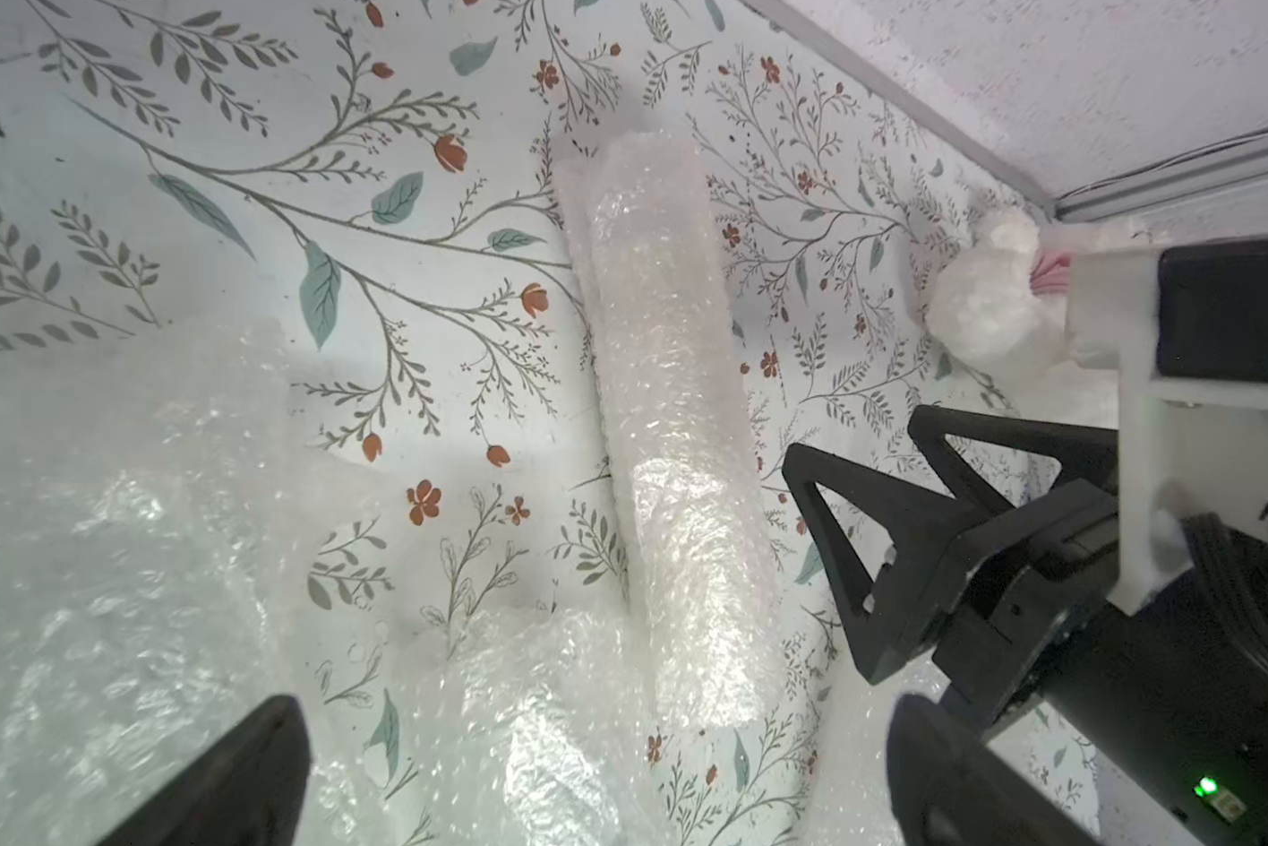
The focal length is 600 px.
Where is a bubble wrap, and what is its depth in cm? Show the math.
Pixel: (632, 197)
Opposite edges: (607, 443), (746, 418)
Size in pixels = sqrt((746 - 607)**2 + (443 - 418)**2) = 141 px
Actual size ~ 7.0 cm
Distance from the camera = focal length * actual size / size in pixels = 600 * 7.0 / 141 = 29.8 cm
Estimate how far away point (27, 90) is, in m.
0.20
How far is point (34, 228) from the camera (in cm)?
19.5
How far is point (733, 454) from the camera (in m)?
0.29
